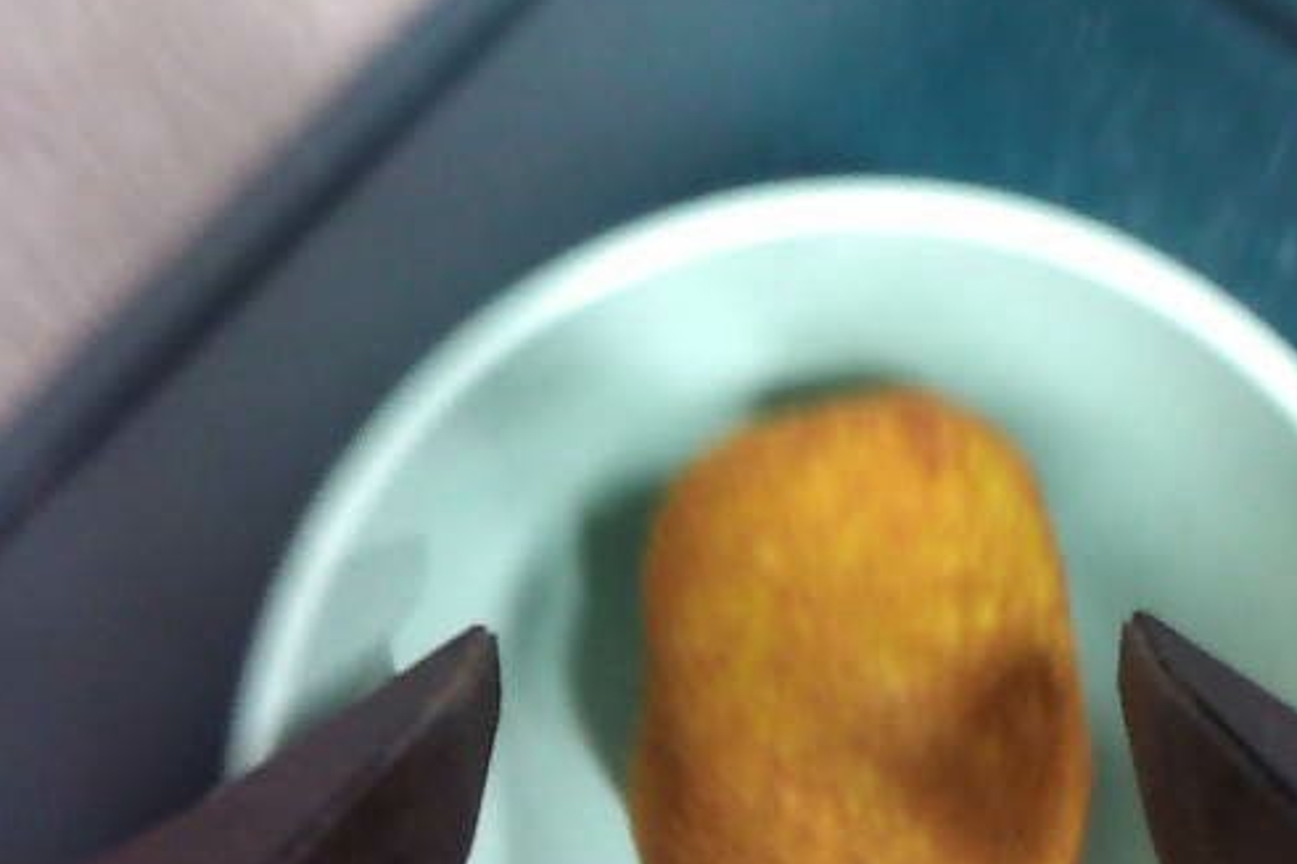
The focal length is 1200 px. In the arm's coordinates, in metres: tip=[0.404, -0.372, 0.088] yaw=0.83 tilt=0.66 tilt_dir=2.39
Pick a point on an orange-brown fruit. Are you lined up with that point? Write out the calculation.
Orange-brown fruit: pixel (862, 693)
Where the gripper would land if lowered vertically: (824, 659)
Offset right in the image: about 0.003 m
Offset up in the image: about -0.004 m
Image right, in the arm's axes = (cos(yaw), sin(yaw)) = (cos(0.83), sin(0.83)) = (0.675, 0.738)
Image up, in the arm's axes = (-sin(yaw), cos(yaw)) = (-0.738, 0.675)
Move = offset right * image right + offset up * image up = 0.003 * (0.675, 0.738) + (-0.004) * (-0.738, 0.675) = (0.005, 0.000) m
Target = tip + move = (0.404, -0.372) + (0.005, 0.000) = (0.409, -0.372) m
Length of the move = sqrt(0.005^2 + 0.000^2) = 0.005 m
Lined up (within 0.02 m)? 0.005 < 0.02, so yes
